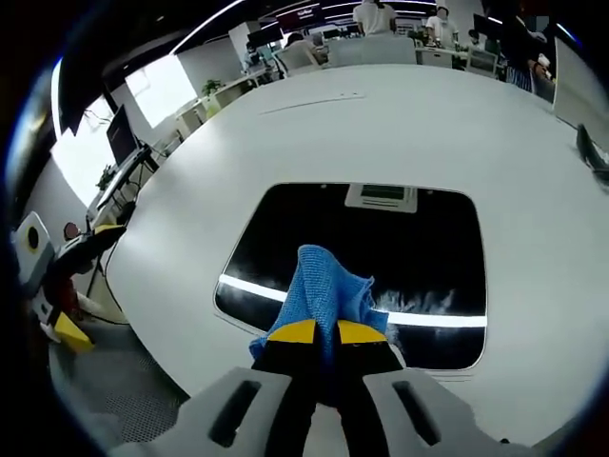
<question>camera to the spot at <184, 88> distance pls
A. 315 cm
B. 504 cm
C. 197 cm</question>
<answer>A. 315 cm</answer>
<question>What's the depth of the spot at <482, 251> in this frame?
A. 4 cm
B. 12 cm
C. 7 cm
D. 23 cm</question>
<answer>B. 12 cm</answer>
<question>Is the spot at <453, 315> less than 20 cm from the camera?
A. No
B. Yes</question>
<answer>B. Yes</answer>
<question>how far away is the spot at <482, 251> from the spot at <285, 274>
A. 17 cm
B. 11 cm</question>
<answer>A. 17 cm</answer>
